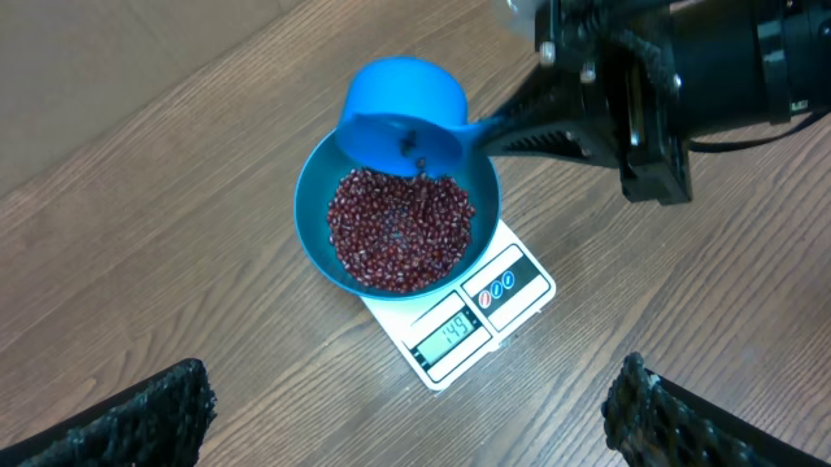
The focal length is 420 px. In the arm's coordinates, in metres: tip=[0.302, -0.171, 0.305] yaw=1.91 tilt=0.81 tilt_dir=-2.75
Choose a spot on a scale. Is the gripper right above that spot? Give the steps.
Scale: at (448, 326)
Going straight down, the gripper lands at: (433, 388)
Offset right in the image: about 0.014 m
Offset up in the image: about 0.054 m
Image right, in the arm's axes = (cos(yaw), sin(yaw)) = (cos(1.91), sin(1.91)) = (-0.333, 0.943)
Image up, in the arm's axes = (-sin(yaw), cos(yaw)) = (-0.943, -0.333)
Move = offset right * image right + offset up * image up = 0.014 * (-0.333, 0.943) + 0.054 * (-0.943, -0.333) = (-0.056, -0.005) m
Target = tip + move = (0.302, -0.171) + (-0.056, -0.005) = (0.246, -0.176) m
Distance to move = sqrt((-0.056)^2 + (-0.005)^2) = 0.056 m
Lined up (within 0.02 m)? 0.056 >= 0.02, so no
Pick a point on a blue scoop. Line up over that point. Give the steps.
Blue scoop: at (405, 134)
Going straight down, the gripper lands at: (433, 388)
Offset right in the image: about -0.016 m
Offset up in the image: about 0.160 m
Image right, in the arm's axes = (cos(yaw), sin(yaw)) = (cos(1.91), sin(1.91)) = (-0.333, 0.943)
Image up, in the arm's axes = (-sin(yaw), cos(yaw)) = (-0.943, -0.333)
Move = offset right * image right + offset up * image up = -0.016 * (-0.333, 0.943) + 0.160 * (-0.943, -0.333) = (-0.146, -0.068) m
Target = tip + move = (0.302, -0.171) + (-0.146, -0.068) = (0.156, -0.239) m
Distance to move = sqrt((-0.146)^2 + (-0.068)^2) = 0.161 m
Lined up before the move (within 0.02 m)? 0.161 >= 0.02, so no
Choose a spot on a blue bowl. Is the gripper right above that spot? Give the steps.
Blue bowl: at (327, 167)
Going straight down, the gripper lands at: (433, 388)
Offset right in the image: about -0.092 m
Offset up in the image: about 0.184 m
Image right, in the arm's axes = (cos(yaw), sin(yaw)) = (cos(1.91), sin(1.91)) = (-0.333, 0.943)
Image up, in the arm's axes = (-sin(yaw), cos(yaw)) = (-0.943, -0.333)
Move = offset right * image right + offset up * image up = -0.092 * (-0.333, 0.943) + 0.184 * (-0.943, -0.333) = (-0.143, -0.148) m
Target = tip + move = (0.302, -0.171) + (-0.143, -0.148) = (0.159, -0.319) m
Distance to move = sqrt((-0.143)^2 + (-0.148)^2) = 0.206 m
Lined up (within 0.02 m)? 0.206 >= 0.02, so no
